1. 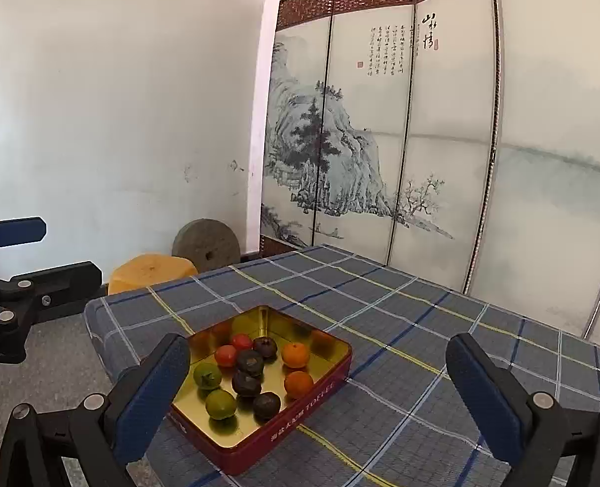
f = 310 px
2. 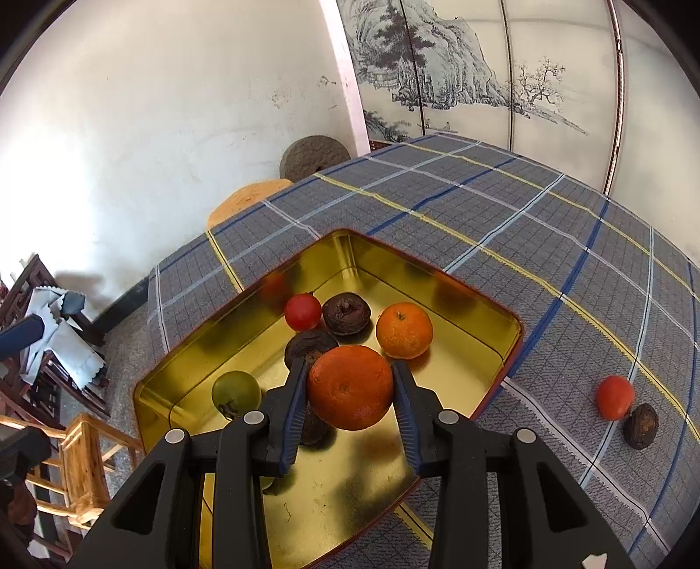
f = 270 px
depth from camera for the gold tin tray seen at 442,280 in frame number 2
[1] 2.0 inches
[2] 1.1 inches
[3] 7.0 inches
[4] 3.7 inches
3

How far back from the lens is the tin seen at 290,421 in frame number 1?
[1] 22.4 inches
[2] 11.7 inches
2

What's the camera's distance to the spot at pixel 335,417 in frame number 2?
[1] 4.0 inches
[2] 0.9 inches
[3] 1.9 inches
1

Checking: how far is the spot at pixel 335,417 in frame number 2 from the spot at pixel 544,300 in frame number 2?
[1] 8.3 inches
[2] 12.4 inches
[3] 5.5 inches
1

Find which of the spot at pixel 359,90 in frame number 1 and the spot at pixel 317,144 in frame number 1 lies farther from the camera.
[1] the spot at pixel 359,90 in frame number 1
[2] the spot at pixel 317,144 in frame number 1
2

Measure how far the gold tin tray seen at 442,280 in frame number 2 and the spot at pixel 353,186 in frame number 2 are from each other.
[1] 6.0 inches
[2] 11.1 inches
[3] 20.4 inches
2

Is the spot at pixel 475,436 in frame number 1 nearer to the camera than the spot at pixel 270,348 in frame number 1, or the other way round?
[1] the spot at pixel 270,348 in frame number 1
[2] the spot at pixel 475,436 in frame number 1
2

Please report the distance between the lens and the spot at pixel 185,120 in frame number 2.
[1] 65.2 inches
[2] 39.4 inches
2

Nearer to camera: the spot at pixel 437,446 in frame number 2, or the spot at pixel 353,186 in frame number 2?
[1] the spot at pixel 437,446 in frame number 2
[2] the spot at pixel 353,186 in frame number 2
1

